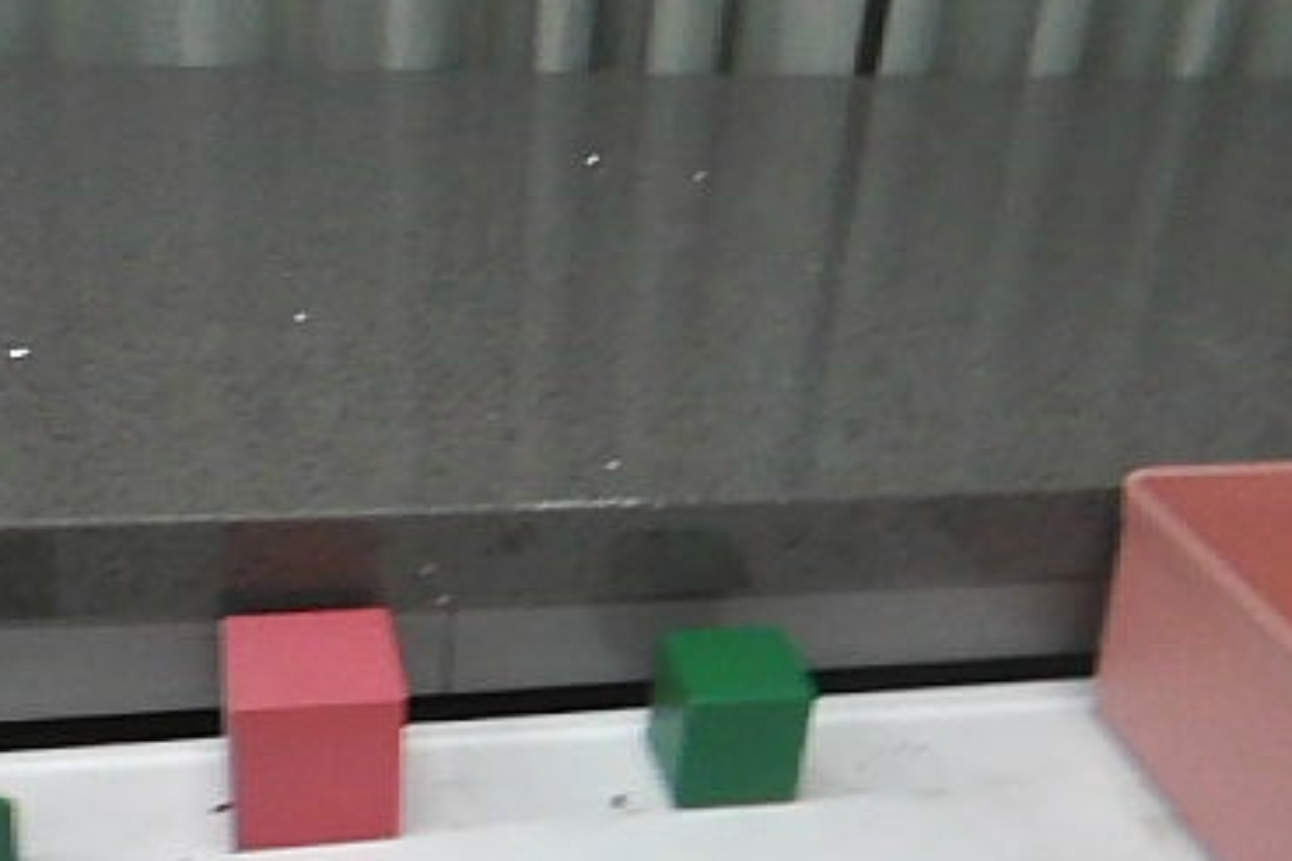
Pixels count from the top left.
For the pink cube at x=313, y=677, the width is 6 cm.
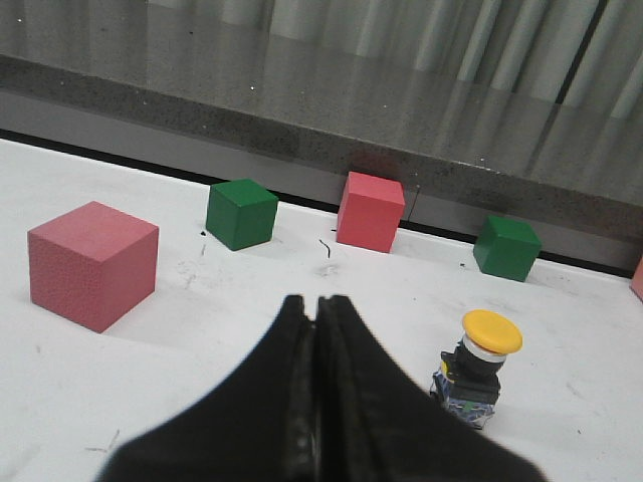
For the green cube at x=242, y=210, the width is 6 cm.
